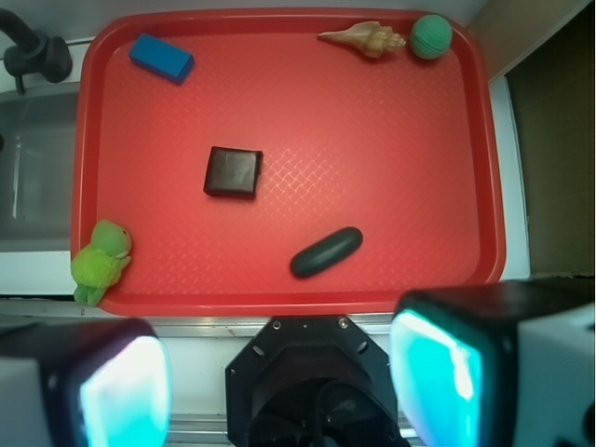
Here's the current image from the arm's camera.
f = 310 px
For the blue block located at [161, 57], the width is 3 centimetres.
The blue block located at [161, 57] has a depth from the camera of 30 centimetres.
